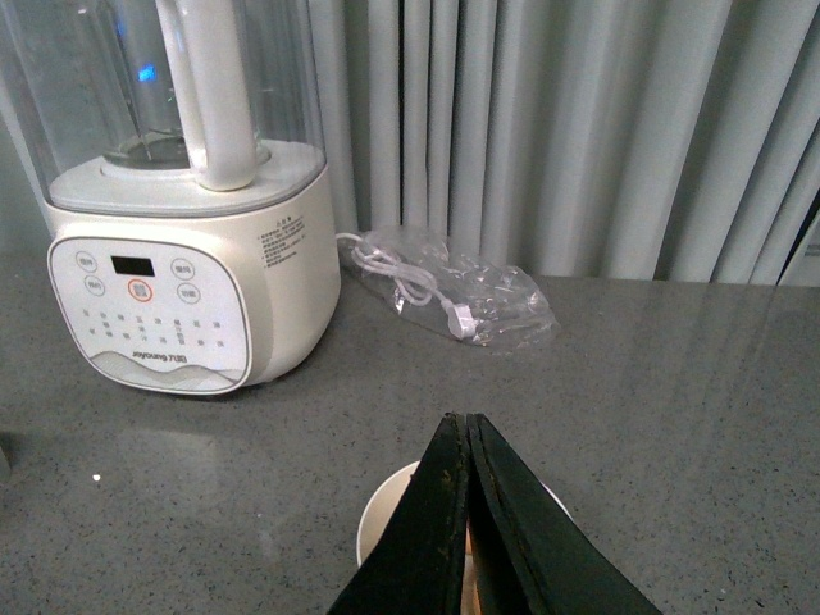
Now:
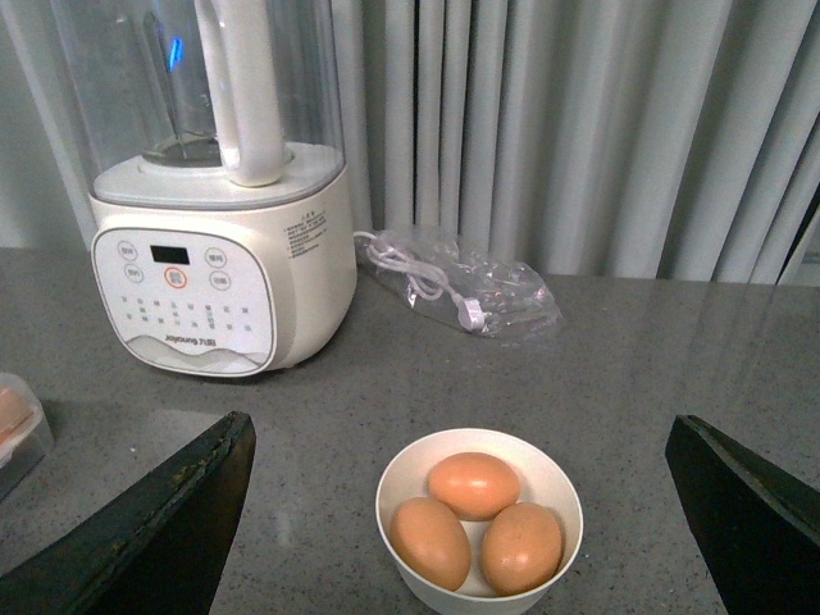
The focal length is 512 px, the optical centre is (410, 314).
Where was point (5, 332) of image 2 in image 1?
out of view
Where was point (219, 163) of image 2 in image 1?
[187, 164]
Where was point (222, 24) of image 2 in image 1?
[184, 13]
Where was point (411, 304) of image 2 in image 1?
[399, 310]
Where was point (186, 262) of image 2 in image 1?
[151, 273]
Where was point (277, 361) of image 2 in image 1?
[254, 377]
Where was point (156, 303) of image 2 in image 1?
[121, 317]
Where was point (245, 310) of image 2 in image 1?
[217, 325]
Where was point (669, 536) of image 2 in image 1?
[675, 568]
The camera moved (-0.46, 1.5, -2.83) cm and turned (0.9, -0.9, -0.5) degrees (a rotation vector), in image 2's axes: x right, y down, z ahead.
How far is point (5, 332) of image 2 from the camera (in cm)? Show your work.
Match in image 1: out of view, so can't triangulate
Estimated depth: about 53.4 cm
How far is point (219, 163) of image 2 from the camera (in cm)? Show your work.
Match in image 1: (187, 164)
Lens distortion: small
Without the rotation = (187, 164) rotated by (-0.9, 0.9, 0.5) degrees = (199, 172)
Disparity in x = 199 - 219 = -20 px
Pixels from centre = 199 - 410 = -211 px
Depth = (focal length * move right - pixels from centre * move ahead) / disparity = (512 * (-0.46) - (-211) * (-2.83)) / (-20) = (-235.52 - 597.13) / (-20) = -832.65 / (-20) = 41.6 cm
